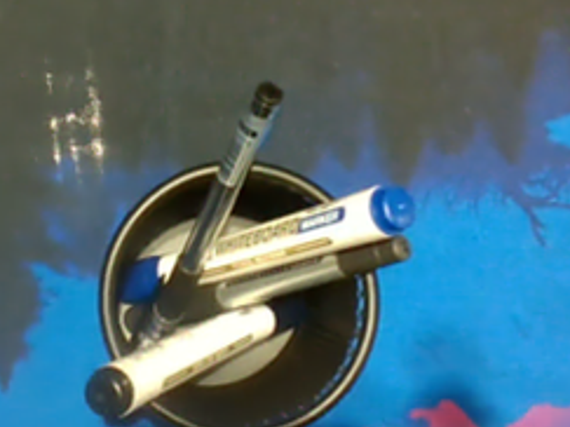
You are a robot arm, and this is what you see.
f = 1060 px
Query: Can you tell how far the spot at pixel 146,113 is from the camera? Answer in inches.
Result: approximately 17.0 in
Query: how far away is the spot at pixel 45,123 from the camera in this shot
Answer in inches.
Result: approximately 16.7 in
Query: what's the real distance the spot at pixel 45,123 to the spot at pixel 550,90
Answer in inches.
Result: approximately 8.3 in
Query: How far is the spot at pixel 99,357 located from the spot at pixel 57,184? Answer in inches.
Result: approximately 2.9 in
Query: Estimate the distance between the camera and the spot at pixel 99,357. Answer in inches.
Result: approximately 16.8 in
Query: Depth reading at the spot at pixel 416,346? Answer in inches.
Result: approximately 17.7 in
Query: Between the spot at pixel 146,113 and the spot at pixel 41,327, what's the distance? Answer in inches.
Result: approximately 3.8 in
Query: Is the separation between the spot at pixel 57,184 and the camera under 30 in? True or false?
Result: true
